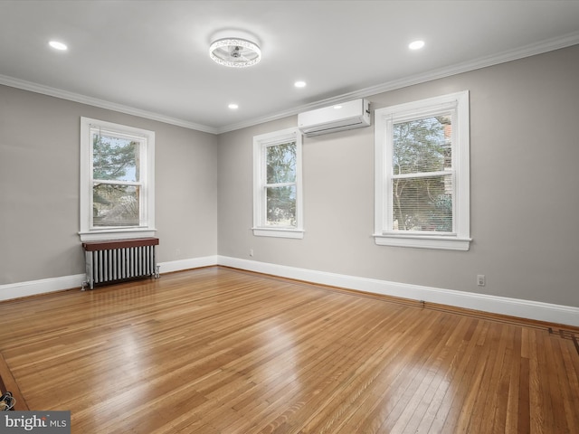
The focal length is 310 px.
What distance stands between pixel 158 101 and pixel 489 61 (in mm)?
4490

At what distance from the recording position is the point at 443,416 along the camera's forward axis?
1.71 m

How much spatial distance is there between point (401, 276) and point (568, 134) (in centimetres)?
228

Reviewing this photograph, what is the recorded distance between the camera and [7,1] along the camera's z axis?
97.9 inches

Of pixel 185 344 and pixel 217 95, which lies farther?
pixel 217 95

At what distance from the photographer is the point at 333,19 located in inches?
108

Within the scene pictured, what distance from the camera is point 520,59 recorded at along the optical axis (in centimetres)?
327

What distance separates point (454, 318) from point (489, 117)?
7.39 feet

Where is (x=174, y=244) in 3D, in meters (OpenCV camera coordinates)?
(-2.17, 0.52, 5.81)

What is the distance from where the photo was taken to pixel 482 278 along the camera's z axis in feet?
11.4

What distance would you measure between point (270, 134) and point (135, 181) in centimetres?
250

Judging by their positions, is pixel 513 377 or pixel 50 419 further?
pixel 513 377

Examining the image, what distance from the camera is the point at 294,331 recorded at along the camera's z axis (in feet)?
9.67

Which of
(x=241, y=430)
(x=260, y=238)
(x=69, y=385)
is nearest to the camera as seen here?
(x=241, y=430)

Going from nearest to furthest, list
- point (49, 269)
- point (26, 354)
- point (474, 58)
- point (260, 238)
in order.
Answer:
point (26, 354) → point (474, 58) → point (49, 269) → point (260, 238)

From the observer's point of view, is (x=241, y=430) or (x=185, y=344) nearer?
(x=241, y=430)

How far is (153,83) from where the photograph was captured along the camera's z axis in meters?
4.11

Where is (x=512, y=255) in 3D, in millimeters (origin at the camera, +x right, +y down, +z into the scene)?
(2388, 412, 3303)

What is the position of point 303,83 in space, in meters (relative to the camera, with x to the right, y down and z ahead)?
(0.19, -1.79, 4.14)

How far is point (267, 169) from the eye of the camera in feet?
18.9

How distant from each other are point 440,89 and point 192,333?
3926 mm

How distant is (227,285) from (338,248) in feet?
5.97

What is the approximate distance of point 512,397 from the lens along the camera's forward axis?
6.18ft
